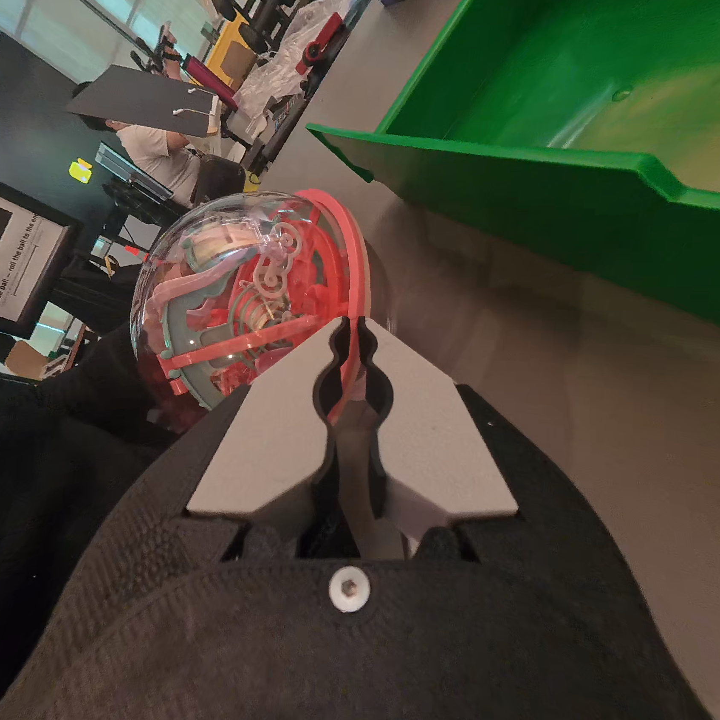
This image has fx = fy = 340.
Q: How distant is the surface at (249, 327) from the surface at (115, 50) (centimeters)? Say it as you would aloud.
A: Five hundred forty-five centimetres
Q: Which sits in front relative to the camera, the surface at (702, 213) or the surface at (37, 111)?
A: The surface at (702, 213)
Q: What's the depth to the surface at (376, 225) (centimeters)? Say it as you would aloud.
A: Thirty-two centimetres
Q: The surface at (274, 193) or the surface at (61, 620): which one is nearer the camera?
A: The surface at (61, 620)
